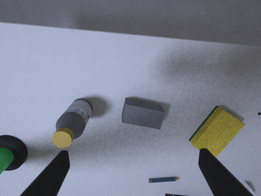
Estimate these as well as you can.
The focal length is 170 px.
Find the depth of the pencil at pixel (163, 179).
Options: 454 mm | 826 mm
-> 454 mm
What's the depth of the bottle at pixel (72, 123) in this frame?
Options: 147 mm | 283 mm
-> 283 mm
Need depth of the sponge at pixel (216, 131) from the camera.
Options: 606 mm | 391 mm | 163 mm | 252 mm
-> 391 mm
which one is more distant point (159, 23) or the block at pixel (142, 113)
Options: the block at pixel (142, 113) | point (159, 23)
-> point (159, 23)
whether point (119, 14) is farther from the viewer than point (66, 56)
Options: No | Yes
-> Yes
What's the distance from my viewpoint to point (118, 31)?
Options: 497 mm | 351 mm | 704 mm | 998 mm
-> 998 mm
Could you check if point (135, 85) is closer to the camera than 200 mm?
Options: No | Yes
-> No
